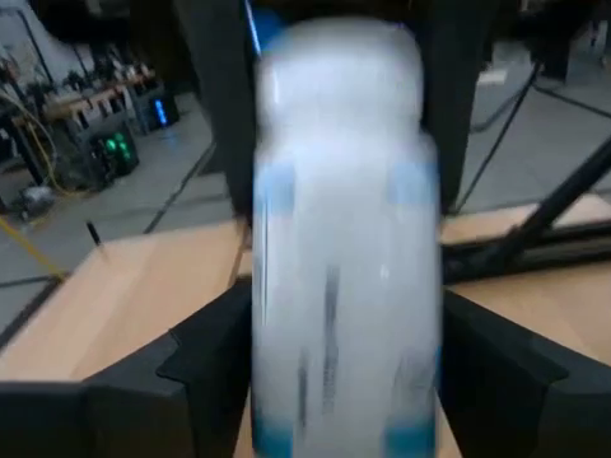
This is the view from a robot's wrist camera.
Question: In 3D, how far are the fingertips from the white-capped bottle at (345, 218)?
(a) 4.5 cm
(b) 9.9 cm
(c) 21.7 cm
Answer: a

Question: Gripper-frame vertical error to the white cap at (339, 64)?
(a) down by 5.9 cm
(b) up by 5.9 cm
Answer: b

